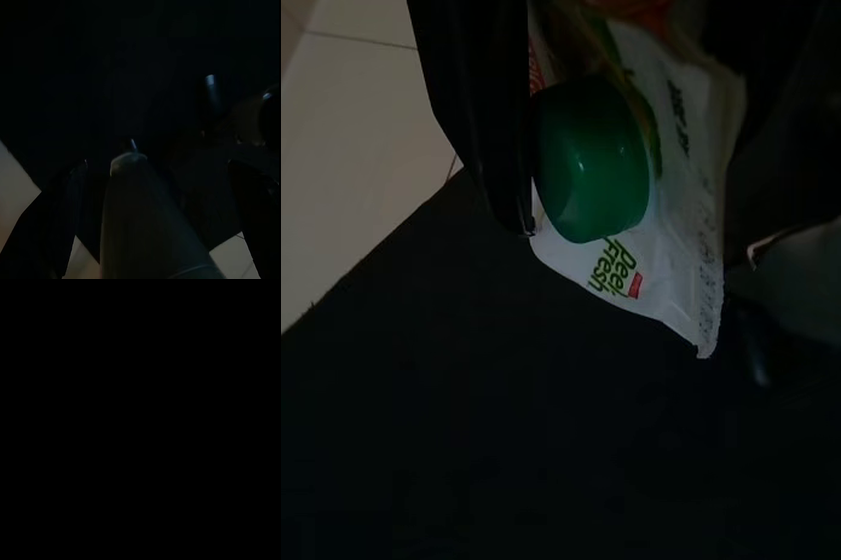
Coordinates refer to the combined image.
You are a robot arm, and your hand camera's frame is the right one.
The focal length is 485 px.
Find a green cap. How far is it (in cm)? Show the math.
Pixel: (591, 157)
Edge pixels: (568, 82), (609, 236)
Apparent span = √((609 - 568)² + (236 - 82)²) = 159 px
True span ≈ 2.7 cm
Distance from the camera = focal length × true span / apparent span = 485 × 2.7 / 159 = 8.2 cm
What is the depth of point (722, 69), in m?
0.067
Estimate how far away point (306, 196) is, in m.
0.796
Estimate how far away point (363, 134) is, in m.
0.812
